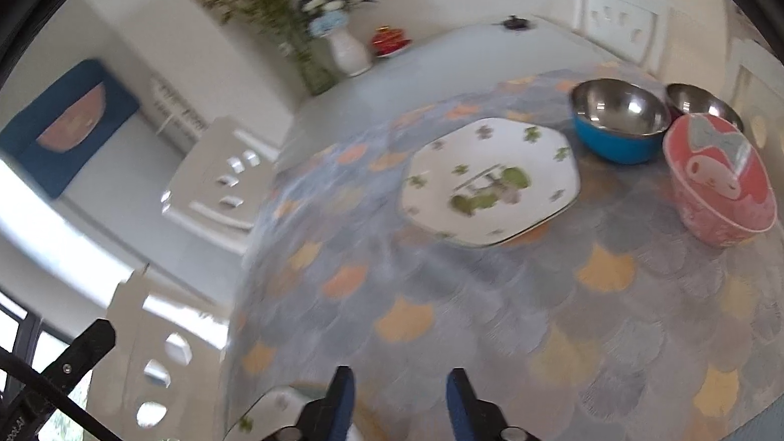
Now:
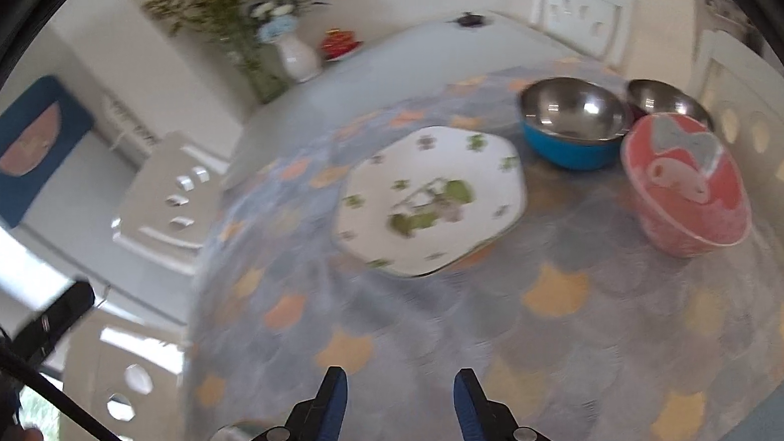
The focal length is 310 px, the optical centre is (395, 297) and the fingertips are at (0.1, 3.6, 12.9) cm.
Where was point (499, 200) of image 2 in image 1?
[554, 185]
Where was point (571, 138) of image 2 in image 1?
[619, 132]
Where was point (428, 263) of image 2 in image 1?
[490, 237]
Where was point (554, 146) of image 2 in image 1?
[602, 140]
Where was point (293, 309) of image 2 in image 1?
[354, 279]
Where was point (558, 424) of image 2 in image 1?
[609, 391]
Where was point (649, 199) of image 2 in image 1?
[688, 187]
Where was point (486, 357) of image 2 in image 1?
[543, 325]
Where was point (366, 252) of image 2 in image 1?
[431, 225]
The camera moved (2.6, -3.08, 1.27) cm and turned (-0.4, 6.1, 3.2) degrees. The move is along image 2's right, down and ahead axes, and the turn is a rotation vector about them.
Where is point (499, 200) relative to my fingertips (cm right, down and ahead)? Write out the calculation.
Same point in image 1: (554, 185)
Lens distortion: too large to triangulate
Depth ≈ 27.0 cm
Right of the camera ≈ 9.8 cm
Down from the camera ≈ -9.1 cm
Offset = (right, down, depth) − fingertips = (9.8, -9.1, 27.0) − (0.1, 3.6, 12.9) = (9.7, -12.7, 14.1) cm
Between the fingers? no
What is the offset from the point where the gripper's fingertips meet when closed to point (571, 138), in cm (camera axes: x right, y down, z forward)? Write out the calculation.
Same point in image 1: (619, 132)
Lens distortion: too large to triangulate
Depth ≈ 21.1 cm
Right of the camera ≈ 15.3 cm
Down from the camera ≈ -13.8 cm
Offset = (right, down, depth) − fingertips = (15.3, -13.8, 21.1) − (0.1, 3.6, 12.9) = (15.2, -17.4, 8.2) cm
Between the fingers? no
